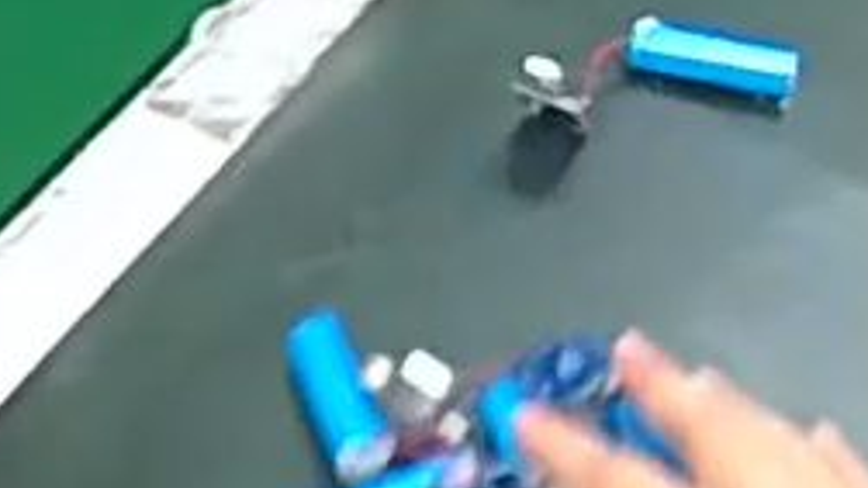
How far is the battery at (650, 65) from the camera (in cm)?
58.6
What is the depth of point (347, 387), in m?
0.511
